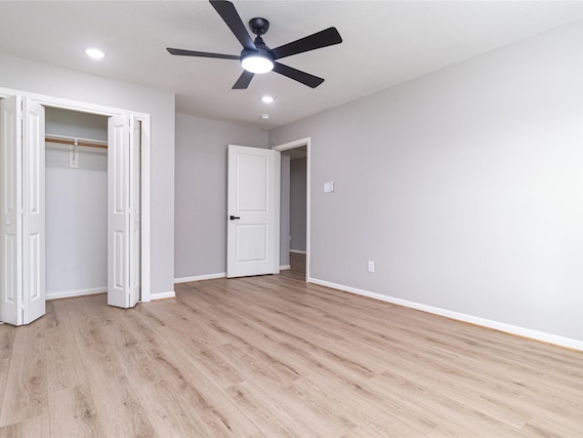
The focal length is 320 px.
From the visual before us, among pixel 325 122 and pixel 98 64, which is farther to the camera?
pixel 325 122

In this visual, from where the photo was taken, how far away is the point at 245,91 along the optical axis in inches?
157

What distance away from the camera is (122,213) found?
3565 mm

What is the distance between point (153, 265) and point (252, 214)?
6.40 feet

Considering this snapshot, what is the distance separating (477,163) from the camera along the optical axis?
10.1 feet

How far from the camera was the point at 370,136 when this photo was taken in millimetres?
4110

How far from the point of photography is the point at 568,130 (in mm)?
2567

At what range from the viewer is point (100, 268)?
4179 mm

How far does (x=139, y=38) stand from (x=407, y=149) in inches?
113

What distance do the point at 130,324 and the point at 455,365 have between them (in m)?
2.75

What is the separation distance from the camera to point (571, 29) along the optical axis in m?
2.55

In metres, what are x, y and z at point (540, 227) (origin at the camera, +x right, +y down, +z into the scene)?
(2.07, 0.07, 2.70)

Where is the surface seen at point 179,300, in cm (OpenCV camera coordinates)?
(-135, 98, 390)

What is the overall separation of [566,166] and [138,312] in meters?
4.11

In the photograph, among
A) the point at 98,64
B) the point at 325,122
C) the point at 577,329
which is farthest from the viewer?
the point at 325,122

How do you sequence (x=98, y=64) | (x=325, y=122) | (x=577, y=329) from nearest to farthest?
(x=577, y=329), (x=98, y=64), (x=325, y=122)

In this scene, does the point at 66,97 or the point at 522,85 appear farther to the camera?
the point at 66,97

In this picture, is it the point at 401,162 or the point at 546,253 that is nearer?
the point at 546,253

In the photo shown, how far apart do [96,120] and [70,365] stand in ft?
10.3

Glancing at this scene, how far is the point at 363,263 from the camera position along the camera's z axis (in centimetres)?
417

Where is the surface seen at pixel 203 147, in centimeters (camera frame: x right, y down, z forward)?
(-140, -114, 515)

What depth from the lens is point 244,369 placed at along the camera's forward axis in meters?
2.16

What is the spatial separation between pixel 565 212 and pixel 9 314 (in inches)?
192
